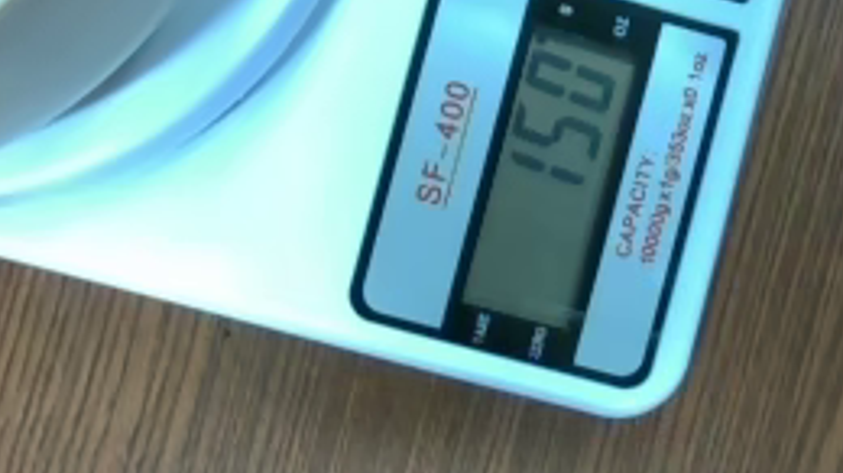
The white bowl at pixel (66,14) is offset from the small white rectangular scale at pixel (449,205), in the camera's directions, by 4 cm to the left, 1 cm up and 7 cm back.
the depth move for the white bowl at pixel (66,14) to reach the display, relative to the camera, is farther
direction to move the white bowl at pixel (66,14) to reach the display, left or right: right
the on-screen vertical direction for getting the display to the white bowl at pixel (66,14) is up
